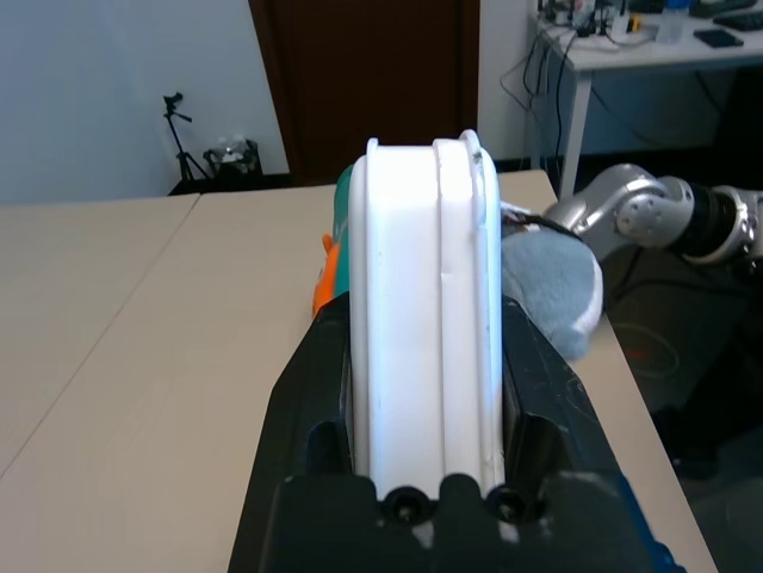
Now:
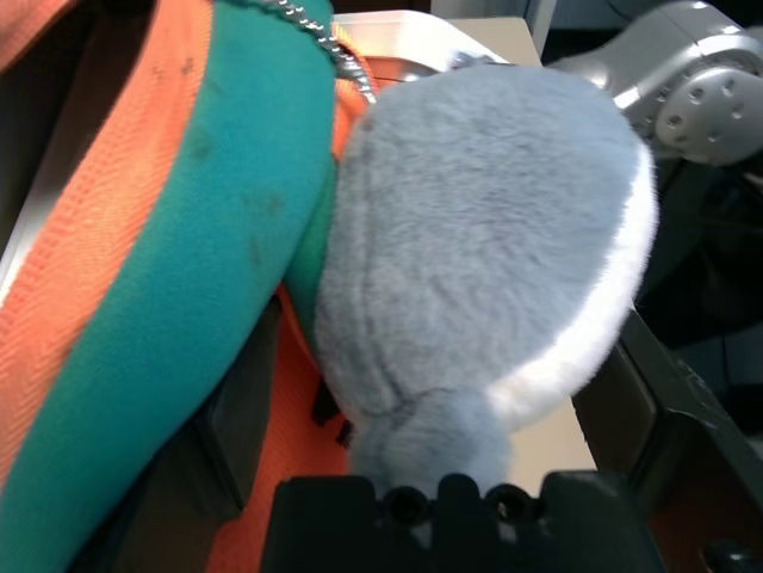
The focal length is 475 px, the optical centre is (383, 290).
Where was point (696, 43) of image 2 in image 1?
[625, 185]
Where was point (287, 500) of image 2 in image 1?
on the gripper
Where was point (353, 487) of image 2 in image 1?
on the gripper
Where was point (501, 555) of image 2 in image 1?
on the gripper
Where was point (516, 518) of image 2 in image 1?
on the gripper
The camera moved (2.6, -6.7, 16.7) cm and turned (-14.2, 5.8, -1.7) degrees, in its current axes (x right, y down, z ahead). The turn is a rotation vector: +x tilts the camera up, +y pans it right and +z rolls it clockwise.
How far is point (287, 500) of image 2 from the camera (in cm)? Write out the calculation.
Same point in image 1: it moves with the camera, so can't triangulate
Depth by eye ≈ 6.7 cm
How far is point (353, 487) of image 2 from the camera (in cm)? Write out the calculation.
Same point in image 1: it moves with the camera, so can't triangulate
Depth by eye ≈ 6.8 cm
